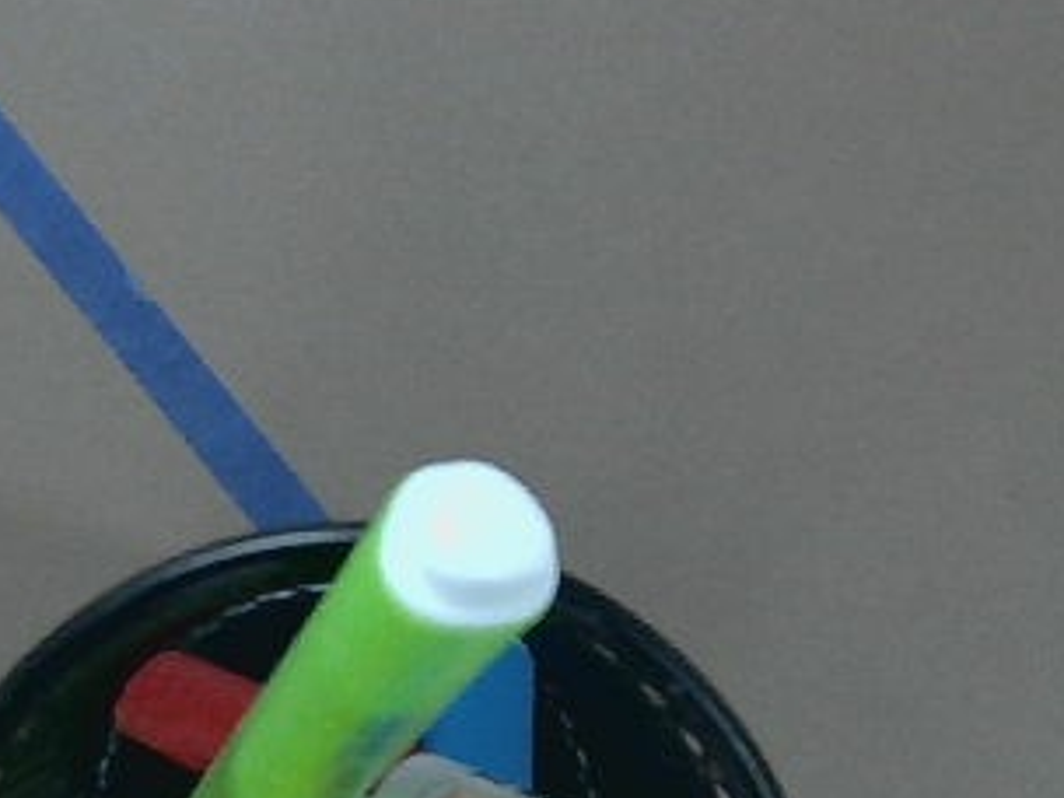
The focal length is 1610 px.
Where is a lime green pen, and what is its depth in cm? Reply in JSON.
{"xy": [449, 572], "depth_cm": 13.4}
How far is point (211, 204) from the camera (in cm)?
24.9
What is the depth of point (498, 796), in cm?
16.9
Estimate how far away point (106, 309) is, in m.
0.249
